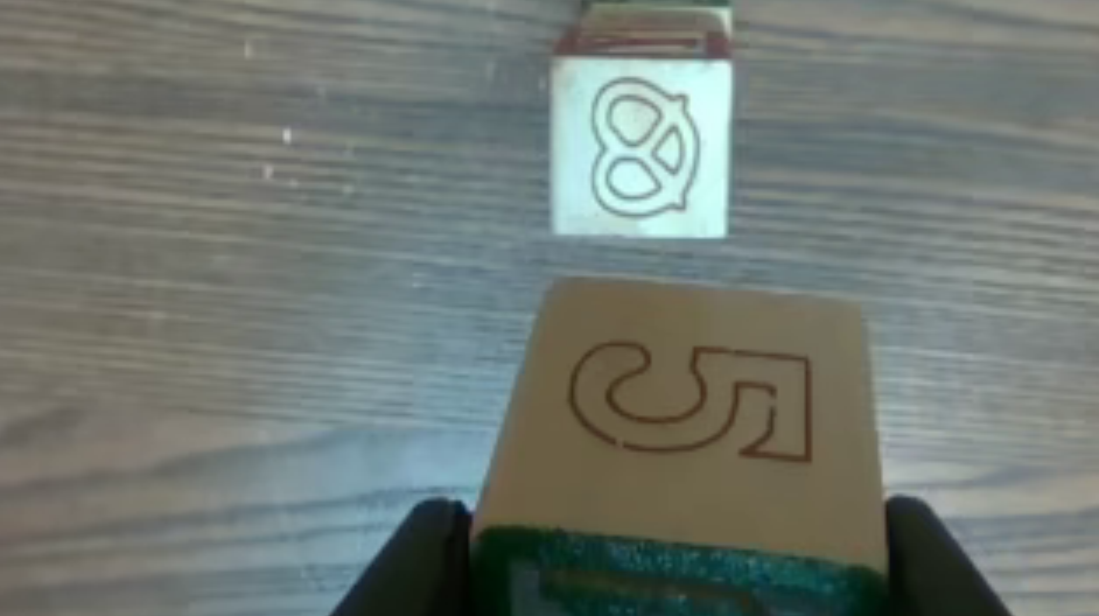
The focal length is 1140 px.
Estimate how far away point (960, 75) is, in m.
0.274
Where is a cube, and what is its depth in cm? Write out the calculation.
Position in the image: (680, 519)
Opposite edges: (474, 535), (883, 535)
Size in the image = 883 - 474 = 409 px
Actual size: about 3.0 cm
Distance from the camera = focal length * actual size / size in the image = 1140 * 3.0 / 409 = 8.4 cm
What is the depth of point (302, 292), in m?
0.293
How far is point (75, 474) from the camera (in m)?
0.309
